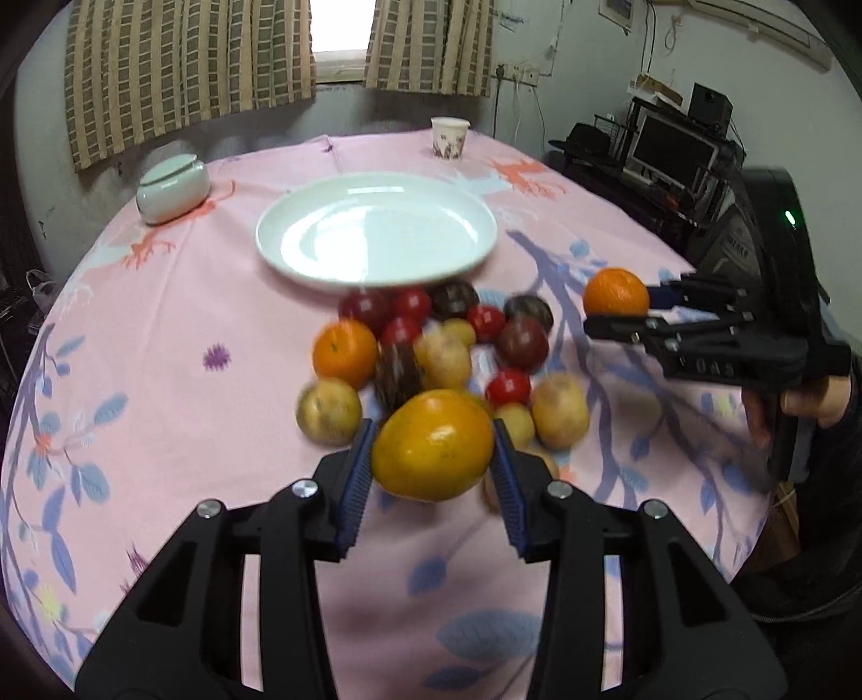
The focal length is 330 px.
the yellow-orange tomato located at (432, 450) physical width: 0.039 m
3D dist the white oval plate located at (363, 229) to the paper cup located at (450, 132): 0.320 m
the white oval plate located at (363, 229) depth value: 0.353 m
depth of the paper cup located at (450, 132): 0.514 m
